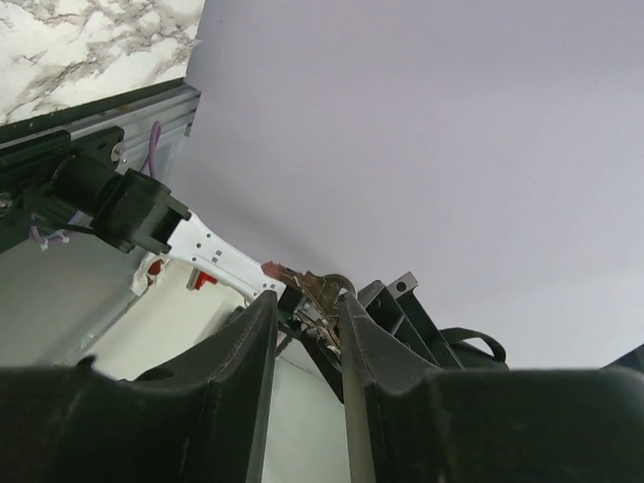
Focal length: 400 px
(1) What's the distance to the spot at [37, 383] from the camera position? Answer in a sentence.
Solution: I'd estimate 3 cm.
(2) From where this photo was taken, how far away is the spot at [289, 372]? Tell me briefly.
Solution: About 317 cm from the camera.
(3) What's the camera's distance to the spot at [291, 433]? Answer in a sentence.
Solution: That's 293 cm.
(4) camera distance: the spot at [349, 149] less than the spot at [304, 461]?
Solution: yes
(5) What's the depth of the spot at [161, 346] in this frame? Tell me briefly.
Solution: Somewhere near 243 cm.
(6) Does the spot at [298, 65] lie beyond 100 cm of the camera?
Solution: no
